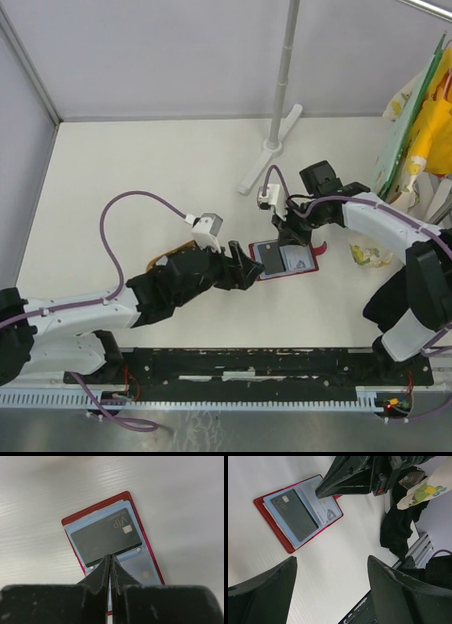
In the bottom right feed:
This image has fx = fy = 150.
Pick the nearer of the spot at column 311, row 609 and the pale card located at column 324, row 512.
spot at column 311, row 609
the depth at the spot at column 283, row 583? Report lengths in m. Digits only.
0.105
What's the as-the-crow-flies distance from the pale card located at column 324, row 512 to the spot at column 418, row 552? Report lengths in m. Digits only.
0.422
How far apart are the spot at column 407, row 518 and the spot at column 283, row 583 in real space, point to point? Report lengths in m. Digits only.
0.450
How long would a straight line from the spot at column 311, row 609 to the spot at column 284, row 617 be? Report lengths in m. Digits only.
0.165
